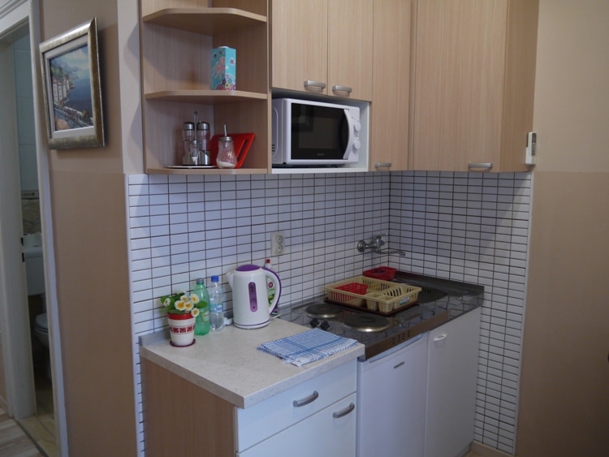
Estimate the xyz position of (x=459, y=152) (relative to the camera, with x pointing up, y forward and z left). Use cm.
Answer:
(35, 221, -70)

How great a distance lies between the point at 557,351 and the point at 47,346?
3.11 meters

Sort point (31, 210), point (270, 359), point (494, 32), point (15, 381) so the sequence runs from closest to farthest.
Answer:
1. point (270, 359)
2. point (494, 32)
3. point (15, 381)
4. point (31, 210)

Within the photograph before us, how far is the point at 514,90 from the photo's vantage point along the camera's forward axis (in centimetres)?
212

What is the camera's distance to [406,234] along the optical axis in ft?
9.36

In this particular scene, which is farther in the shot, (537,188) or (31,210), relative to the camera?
(31,210)

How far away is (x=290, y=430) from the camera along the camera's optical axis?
5.12 ft

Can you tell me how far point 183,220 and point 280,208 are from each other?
1.72ft

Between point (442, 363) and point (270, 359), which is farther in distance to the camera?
point (442, 363)

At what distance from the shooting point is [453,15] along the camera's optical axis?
216 cm

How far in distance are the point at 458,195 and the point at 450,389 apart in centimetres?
99

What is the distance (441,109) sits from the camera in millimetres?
2250

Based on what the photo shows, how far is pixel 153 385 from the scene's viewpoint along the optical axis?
5.67 ft

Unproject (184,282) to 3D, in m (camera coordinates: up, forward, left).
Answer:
(-0.21, 1.89, 0.47)

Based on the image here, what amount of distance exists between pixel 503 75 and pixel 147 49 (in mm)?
1428

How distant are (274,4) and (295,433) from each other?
145 centimetres

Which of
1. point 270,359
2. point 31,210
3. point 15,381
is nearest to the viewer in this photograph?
point 270,359

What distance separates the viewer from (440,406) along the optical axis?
7.61ft

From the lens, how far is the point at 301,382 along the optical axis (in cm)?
156

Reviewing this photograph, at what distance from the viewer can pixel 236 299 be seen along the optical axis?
6.37 feet

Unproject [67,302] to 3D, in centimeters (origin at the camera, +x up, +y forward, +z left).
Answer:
(-32, 211, 103)

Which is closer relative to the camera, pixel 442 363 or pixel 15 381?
pixel 442 363

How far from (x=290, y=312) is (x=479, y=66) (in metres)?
1.37
